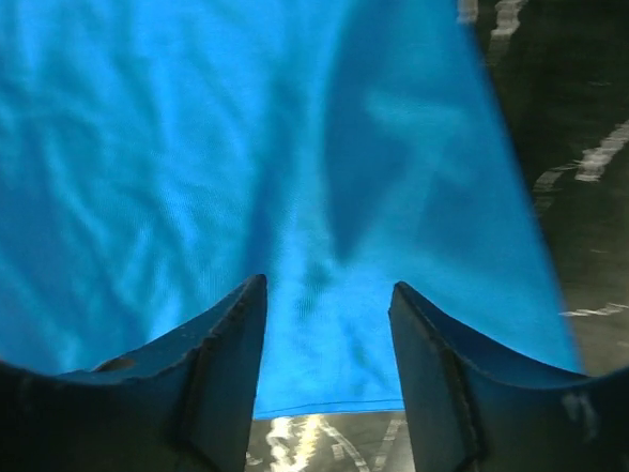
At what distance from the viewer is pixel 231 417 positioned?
0.10 meters

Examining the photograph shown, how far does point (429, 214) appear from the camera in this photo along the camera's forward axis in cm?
15.7

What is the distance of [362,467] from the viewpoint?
22.0cm

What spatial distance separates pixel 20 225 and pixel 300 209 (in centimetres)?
24.0

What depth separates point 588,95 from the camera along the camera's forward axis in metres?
0.12

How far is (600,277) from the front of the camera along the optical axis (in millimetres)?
135

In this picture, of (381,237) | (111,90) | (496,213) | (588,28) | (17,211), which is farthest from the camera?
(17,211)

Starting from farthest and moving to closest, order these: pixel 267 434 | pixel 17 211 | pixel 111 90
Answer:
pixel 17 211
pixel 267 434
pixel 111 90

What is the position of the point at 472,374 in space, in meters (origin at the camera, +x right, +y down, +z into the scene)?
(0.027, 0.023, 0.069)

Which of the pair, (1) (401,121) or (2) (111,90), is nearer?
(1) (401,121)

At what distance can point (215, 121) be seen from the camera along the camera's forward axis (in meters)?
0.19

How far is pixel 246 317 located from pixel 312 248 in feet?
0.25

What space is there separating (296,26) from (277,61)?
1.6 cm

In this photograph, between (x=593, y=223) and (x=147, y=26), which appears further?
(x=147, y=26)

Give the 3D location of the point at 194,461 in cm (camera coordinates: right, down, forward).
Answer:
(-2.1, 4.0, 7.4)

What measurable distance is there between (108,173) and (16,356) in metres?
0.24

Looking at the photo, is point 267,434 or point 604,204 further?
point 267,434

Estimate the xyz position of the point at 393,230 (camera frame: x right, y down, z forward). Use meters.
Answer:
(0.031, -0.002, 0.166)

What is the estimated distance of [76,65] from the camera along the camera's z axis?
22.3 centimetres

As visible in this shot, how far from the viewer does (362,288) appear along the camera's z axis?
0.596 feet

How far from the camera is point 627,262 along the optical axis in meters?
0.13

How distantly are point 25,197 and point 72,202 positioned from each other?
5.4 cm
